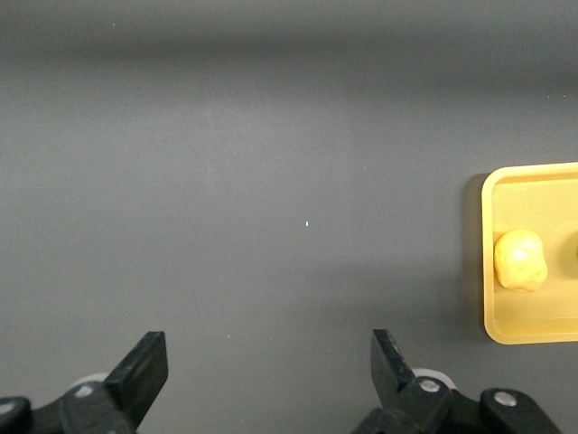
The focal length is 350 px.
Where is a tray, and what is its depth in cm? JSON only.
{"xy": [535, 198], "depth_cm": 52.7}
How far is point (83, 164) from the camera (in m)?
0.54
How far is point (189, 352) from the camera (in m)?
0.56
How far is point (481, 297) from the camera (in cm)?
54.5
